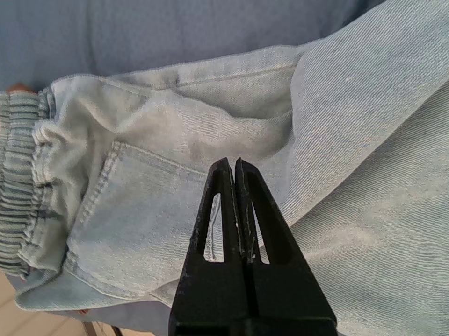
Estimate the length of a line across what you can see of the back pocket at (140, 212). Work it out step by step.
Actual span ≈ 12.1 cm
Endpoints: (109, 295), (161, 158)
Span in pixels = √((161 - 109)² + (295 - 158)²) = 147 px
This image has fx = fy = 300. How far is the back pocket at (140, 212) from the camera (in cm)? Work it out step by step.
Distance = focal length · actual span / span in pixels = 300 · 12.1 / 147 = 24.7 cm
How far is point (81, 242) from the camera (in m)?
0.252
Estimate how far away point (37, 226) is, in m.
0.272
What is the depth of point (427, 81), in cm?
12.8
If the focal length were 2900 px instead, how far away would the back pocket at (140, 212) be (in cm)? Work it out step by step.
Distance = focal length · actual span / span in pixels = 2900 · 12.1 / 147 = 238.7 cm
